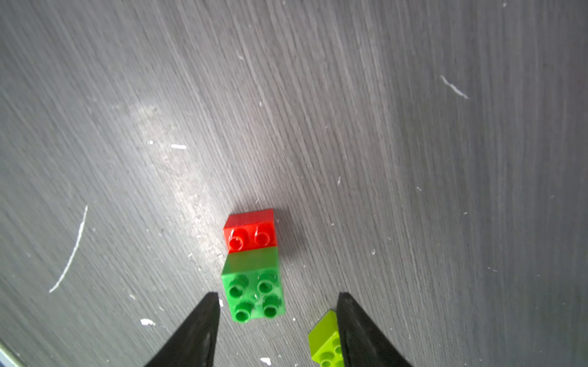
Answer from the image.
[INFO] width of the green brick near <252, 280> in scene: 1.2 inches
